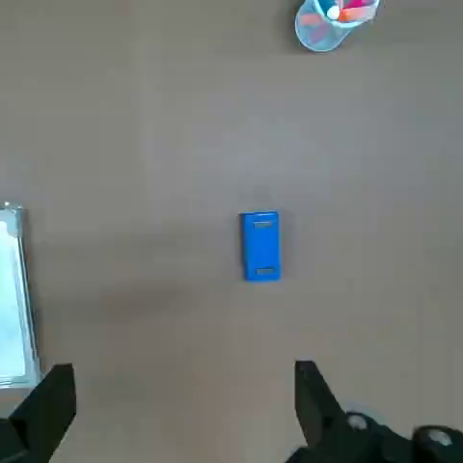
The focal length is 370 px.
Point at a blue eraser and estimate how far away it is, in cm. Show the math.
Location: (259, 226)
Edges: (259, 212), (262, 281)
Size in pixels = sqrt((262 - 259)^2 + (281 - 212)^2) = 69 px
True size: about 10.7 cm
Depth = focal length * true size / size in pixels = 370 * 10.7 / 69 = 57.4 cm
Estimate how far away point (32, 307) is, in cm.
60.9
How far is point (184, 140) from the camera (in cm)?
58.3
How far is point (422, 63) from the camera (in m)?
0.575
